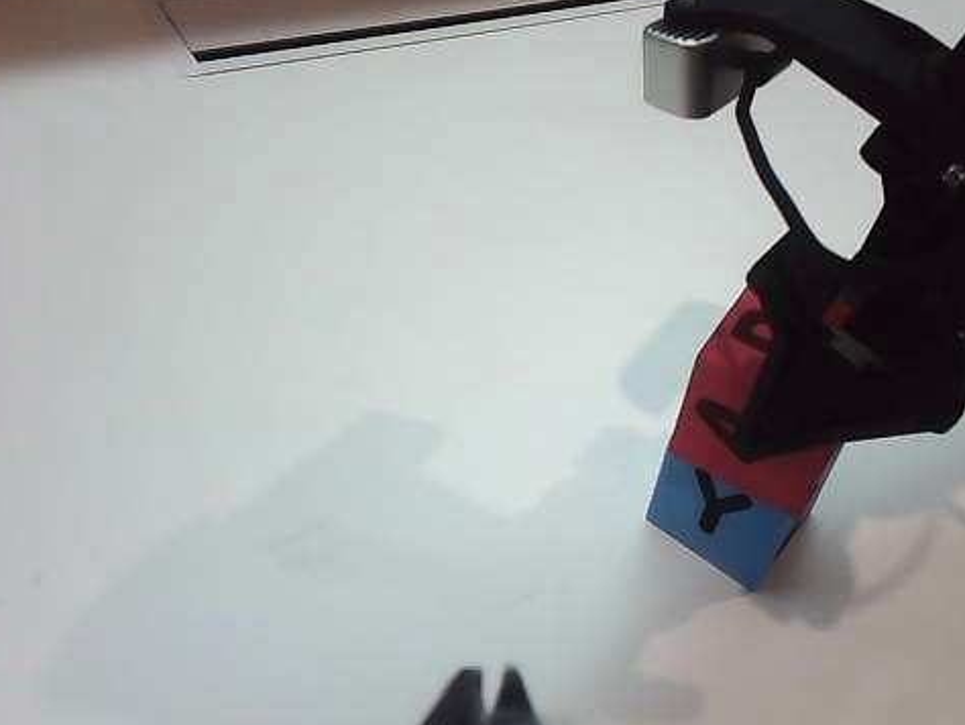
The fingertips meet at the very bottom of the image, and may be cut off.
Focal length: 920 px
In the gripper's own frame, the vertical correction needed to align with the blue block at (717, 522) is 5.7 inches down.
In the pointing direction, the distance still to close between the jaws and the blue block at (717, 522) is 7.9 inches.
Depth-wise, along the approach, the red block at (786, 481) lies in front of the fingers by 7.2 inches.
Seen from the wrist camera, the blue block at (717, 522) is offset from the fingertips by 2.3 inches to the right.
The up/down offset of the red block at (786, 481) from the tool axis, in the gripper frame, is 4.4 inches down.
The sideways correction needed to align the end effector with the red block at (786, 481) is 3.0 inches to the right.
